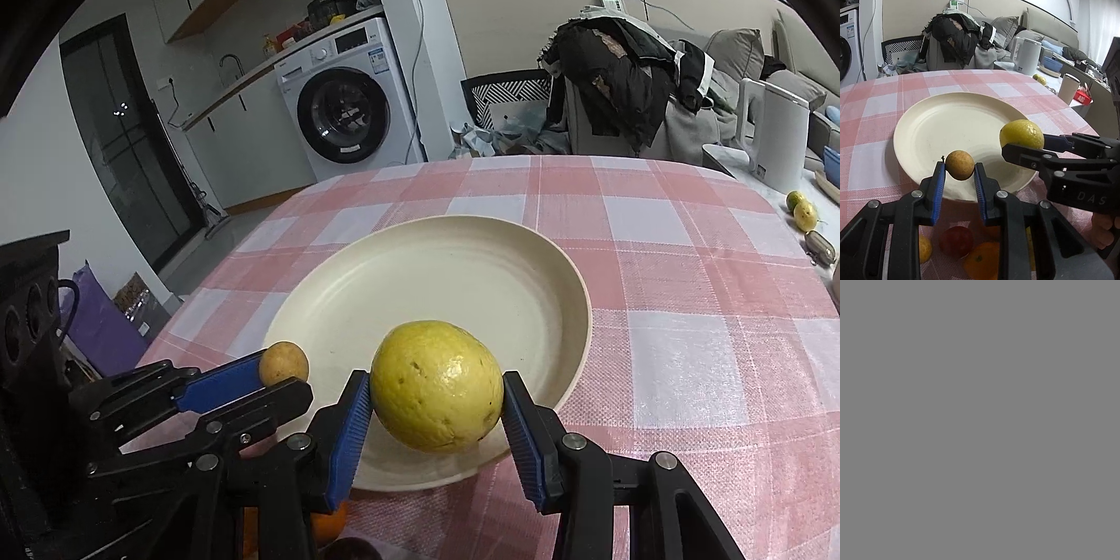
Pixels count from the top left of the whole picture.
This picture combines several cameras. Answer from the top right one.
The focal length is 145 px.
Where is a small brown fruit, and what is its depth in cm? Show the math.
Pixel: (960, 165)
Opposite edges: (950, 175), (969, 155)
Size in the image = sqrt((969 - 950)**2 + (175 - 155)**2) = 28 px
Physical size ~ 2.4 cm
Depth = focal length * physical size / size in the image = 145 * 2.4 / 28 = 12.4 cm
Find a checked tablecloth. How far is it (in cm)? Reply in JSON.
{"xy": [846, 146], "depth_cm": 20.4}
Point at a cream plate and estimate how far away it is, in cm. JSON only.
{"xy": [963, 104], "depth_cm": 30.7}
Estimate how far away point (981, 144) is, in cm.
23.4
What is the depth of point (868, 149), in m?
0.21
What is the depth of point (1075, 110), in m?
0.69
